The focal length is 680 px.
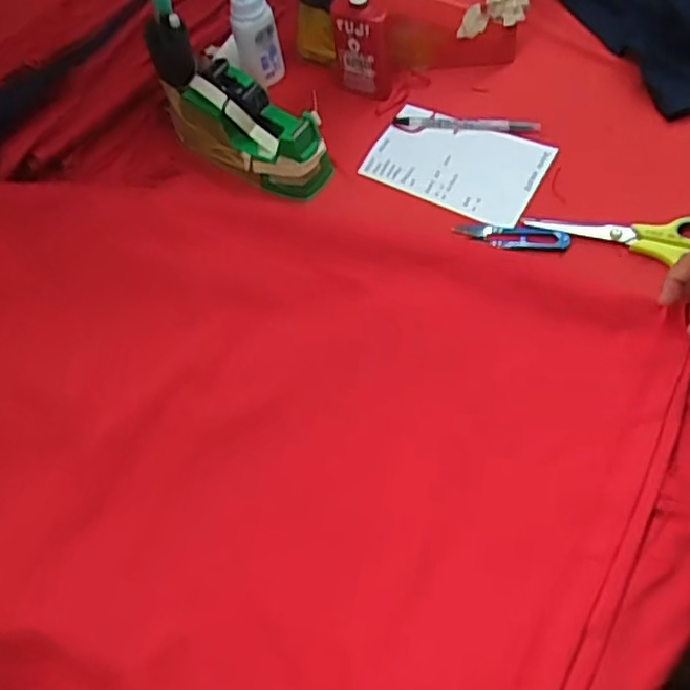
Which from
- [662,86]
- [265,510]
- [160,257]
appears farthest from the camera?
[662,86]

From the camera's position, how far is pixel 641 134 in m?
0.663

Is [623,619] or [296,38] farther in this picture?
[296,38]

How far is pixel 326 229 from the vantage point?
1.982 feet

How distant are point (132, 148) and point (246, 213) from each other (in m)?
0.160

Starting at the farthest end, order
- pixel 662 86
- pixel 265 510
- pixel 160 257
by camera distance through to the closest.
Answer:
pixel 662 86 > pixel 160 257 > pixel 265 510

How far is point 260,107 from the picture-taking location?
0.638m

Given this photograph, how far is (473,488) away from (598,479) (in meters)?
0.091

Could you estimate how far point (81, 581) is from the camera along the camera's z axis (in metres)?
0.483

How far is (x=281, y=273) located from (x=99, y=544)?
260mm

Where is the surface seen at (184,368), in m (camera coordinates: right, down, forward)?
(-0.135, 0.020, 0.570)

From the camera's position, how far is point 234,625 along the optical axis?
0.473m

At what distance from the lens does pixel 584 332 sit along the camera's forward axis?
0.551 m

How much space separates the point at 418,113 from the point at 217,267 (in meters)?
0.277

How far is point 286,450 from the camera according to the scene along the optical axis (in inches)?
21.53

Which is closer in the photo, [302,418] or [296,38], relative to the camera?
[302,418]

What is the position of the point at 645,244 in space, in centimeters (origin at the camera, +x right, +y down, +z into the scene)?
(26.6, -8.9, 60.4)

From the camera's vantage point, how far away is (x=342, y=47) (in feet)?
2.239

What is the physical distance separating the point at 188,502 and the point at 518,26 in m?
0.556

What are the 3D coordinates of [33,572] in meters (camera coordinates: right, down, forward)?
(-0.223, 0.162, 0.487)

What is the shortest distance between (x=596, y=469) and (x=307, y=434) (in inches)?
8.75

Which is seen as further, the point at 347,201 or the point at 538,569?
the point at 347,201

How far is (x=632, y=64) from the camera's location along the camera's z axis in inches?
27.43
